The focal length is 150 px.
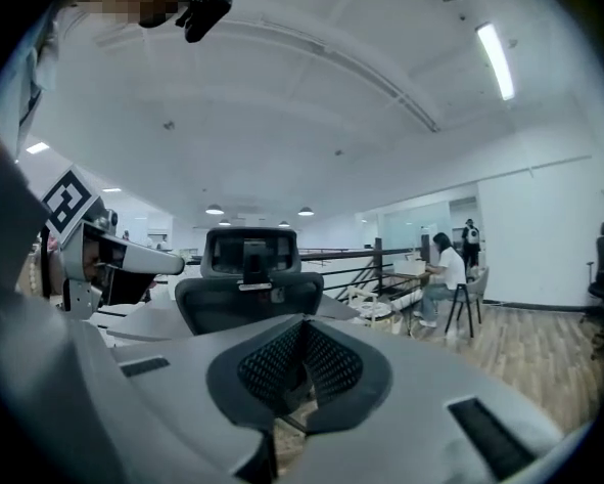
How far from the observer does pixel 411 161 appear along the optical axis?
105.27 inches

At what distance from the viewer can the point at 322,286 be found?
55.9 cm

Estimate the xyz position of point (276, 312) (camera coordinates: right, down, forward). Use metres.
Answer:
(-0.093, 0.256, 0.531)

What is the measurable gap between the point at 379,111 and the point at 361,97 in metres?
0.473

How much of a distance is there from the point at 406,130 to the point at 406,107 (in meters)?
0.819

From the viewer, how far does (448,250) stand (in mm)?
1367

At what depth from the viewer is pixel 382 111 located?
201.9 cm

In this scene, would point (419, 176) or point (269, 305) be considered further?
point (419, 176)

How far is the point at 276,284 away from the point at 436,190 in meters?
3.412

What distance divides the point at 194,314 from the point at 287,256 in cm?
36.2

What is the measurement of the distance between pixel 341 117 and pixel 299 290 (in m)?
3.072

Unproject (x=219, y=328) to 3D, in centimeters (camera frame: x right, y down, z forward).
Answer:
(-28.1, 29.7, 45.3)

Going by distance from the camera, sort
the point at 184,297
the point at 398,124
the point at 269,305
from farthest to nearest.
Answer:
the point at 398,124, the point at 269,305, the point at 184,297

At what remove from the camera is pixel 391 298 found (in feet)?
7.073

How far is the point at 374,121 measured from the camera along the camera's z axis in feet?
7.526

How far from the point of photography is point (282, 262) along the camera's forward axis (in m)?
0.531

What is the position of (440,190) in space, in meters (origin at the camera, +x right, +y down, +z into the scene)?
(2.619, -0.949, 2.223)

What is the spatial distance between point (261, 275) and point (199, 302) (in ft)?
0.728

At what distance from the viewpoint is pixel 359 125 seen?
2.443 metres

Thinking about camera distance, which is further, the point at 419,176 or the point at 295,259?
the point at 419,176

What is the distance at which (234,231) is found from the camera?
1.424 feet

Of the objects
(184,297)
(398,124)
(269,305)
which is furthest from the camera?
(398,124)
